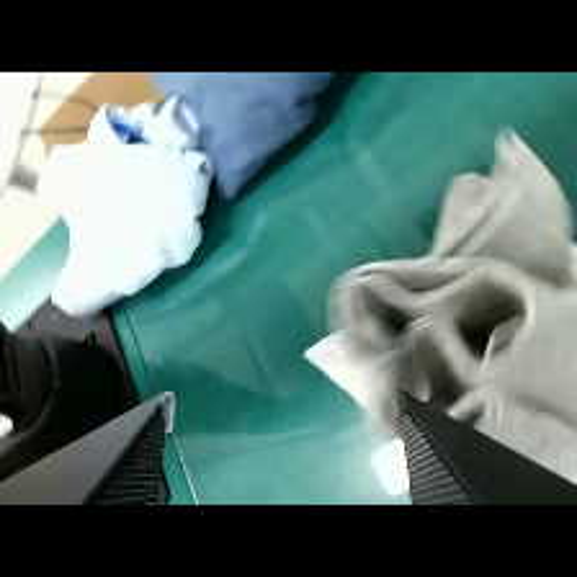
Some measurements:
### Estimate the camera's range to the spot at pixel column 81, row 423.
about 0.468 m

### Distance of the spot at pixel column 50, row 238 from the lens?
about 0.628 m

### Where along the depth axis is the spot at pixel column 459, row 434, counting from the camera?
about 0.139 m

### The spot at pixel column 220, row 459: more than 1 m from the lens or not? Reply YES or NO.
NO

